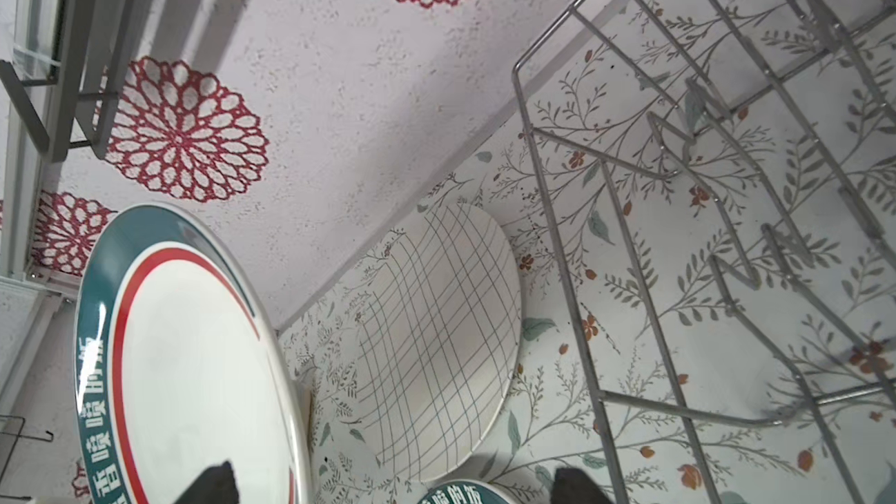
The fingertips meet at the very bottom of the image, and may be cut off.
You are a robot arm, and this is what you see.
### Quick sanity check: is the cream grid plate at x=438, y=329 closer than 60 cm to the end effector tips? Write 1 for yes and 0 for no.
1

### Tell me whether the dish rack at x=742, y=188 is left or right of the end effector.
right

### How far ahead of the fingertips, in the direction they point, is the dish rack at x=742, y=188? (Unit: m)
about 0.208 m

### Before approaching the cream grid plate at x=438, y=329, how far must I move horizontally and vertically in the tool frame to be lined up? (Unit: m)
right 0.042 m and down 0.204 m

